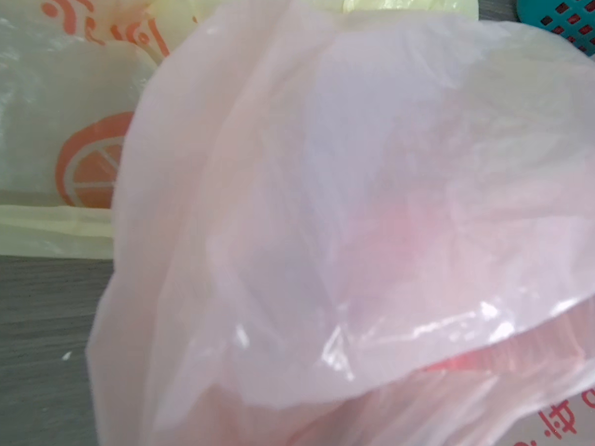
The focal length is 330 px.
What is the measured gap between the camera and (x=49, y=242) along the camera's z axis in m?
0.135

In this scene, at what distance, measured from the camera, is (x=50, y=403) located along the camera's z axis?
0.494 feet

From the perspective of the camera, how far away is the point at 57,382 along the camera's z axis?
152mm

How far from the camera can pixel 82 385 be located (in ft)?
0.500

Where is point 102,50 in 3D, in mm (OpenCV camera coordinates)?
(-69, -59, 144)

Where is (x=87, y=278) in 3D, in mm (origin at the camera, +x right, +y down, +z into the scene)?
(-84, 22, 161)

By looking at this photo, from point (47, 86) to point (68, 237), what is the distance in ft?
0.166

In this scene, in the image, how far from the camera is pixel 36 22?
0.137 meters

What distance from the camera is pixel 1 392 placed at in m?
0.150

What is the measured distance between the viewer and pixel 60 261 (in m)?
0.161

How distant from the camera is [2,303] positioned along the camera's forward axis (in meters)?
0.156

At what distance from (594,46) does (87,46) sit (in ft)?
0.898

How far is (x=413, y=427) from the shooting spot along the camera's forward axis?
0.064m

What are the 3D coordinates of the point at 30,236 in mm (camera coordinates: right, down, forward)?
(-86, 5, 133)

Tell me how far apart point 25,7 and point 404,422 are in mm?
169
